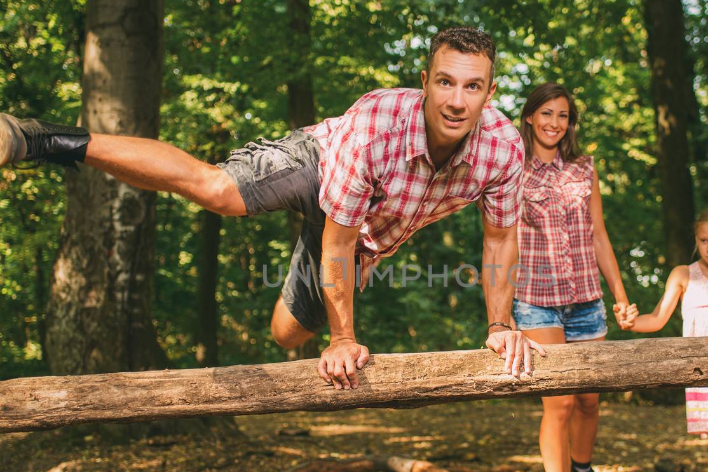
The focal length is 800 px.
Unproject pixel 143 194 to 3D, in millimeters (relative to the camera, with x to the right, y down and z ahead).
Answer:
(-1600, -316, 6262)

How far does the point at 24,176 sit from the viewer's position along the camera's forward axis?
31.3 ft

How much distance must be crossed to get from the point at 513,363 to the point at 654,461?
416 cm

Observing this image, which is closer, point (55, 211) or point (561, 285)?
point (561, 285)

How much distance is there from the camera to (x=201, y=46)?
10524 mm

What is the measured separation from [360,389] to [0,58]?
1068cm

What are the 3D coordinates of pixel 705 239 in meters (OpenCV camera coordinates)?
(1.91, 0.02, 4.23)

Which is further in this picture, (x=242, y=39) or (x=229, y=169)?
(x=242, y=39)

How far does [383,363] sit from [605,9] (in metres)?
9.81

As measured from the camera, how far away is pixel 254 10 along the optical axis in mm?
9524

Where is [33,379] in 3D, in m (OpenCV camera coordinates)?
(-1.20, 0.54, 3.06)

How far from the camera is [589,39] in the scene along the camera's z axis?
1218 cm

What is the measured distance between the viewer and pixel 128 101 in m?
6.17

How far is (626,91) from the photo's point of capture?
49.6 feet

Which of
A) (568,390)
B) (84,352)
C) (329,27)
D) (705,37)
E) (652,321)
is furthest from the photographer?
(705,37)

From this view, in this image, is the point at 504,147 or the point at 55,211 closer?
the point at 504,147

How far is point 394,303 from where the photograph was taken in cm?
1509

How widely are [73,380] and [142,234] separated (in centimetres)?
328

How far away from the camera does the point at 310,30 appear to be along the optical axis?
9.47 m

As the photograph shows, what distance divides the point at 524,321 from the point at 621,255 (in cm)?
716

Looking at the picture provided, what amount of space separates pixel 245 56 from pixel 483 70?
6.81 metres

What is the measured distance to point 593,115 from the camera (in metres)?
15.2

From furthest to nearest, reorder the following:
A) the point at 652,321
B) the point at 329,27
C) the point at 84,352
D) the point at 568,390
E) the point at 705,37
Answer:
the point at 705,37 > the point at 329,27 > the point at 84,352 > the point at 652,321 > the point at 568,390
